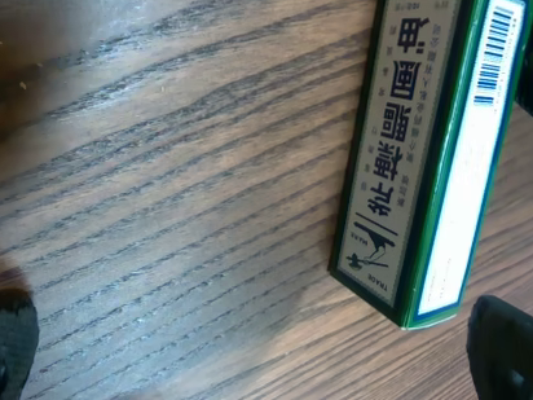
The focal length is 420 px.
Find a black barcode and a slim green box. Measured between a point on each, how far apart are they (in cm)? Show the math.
Black barcode: at (497, 26), depth ≈ 10.0 cm
Slim green box: at (454, 12), depth ≈ 10.0 cm
Gap in the image plane ≈ 1.1 cm
Depth gap = 10.0 - 10.0 = 0.0 cm
Total distance = sqrt(gap in the image plane^2 + depth gap^2) = sqrt(1.1^2 + 0.0^2) = 1.1 cm
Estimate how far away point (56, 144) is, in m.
0.09
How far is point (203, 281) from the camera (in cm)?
11.8
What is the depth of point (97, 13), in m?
0.09
